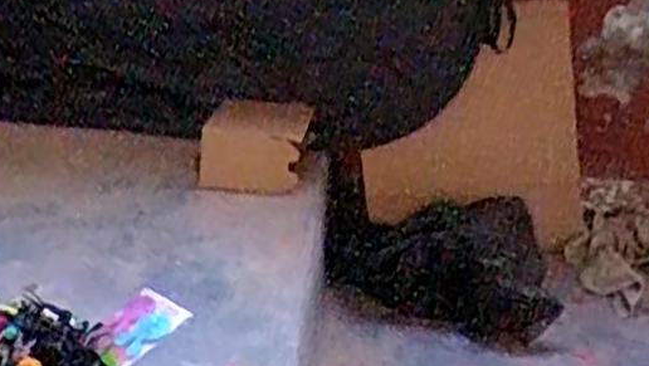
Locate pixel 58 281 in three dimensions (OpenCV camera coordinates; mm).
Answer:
(-411, 152, 1330)

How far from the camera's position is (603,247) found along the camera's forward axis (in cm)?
174.1

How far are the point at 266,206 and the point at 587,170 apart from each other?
2.422ft

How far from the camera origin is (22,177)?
200.4 cm

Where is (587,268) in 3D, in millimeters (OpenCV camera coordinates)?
(482, 156, 1605)

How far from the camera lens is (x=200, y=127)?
1768 millimetres

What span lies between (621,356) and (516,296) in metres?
0.21

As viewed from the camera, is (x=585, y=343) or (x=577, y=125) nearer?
(x=585, y=343)

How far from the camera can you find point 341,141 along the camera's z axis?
6.029 ft

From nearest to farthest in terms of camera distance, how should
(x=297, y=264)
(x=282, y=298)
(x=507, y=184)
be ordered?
(x=282, y=298) < (x=297, y=264) < (x=507, y=184)

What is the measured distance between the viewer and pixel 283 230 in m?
1.54

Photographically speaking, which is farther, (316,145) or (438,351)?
(316,145)

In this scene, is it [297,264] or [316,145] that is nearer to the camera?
[297,264]

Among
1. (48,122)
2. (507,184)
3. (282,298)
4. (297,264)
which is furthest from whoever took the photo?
(507,184)

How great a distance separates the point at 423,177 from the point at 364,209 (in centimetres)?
14.3

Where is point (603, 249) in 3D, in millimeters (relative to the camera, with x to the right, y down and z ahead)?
(552, 132, 1740)

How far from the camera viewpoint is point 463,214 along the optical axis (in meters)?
1.56

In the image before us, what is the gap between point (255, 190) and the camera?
1.70 metres

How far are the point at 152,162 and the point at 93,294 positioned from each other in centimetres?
55.6

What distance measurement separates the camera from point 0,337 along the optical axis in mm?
853

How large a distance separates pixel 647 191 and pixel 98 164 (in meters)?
1.19

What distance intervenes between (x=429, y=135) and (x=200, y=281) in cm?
58.7

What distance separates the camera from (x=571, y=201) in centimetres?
203.2
